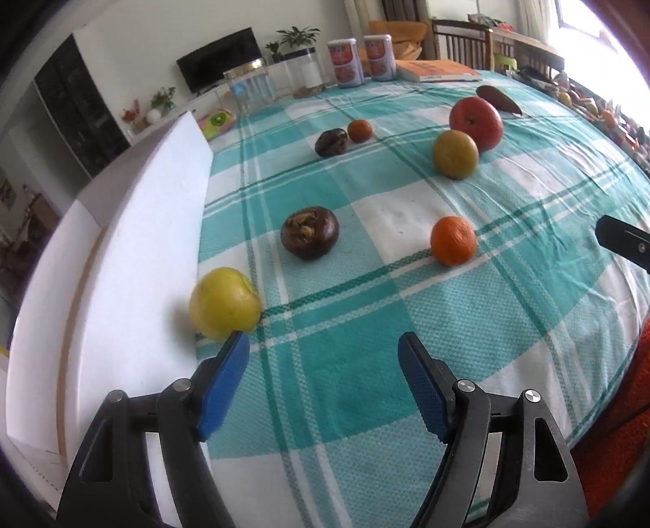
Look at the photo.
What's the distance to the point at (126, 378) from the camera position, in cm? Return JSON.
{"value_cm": 9.1}
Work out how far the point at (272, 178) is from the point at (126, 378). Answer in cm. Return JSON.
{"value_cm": 24.9}
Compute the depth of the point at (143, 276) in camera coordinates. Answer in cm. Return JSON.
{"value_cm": 13.5}
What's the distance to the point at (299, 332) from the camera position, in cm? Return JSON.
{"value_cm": 16.1}
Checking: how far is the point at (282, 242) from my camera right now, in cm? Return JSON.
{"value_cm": 19.2}
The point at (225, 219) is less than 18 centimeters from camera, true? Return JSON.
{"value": false}
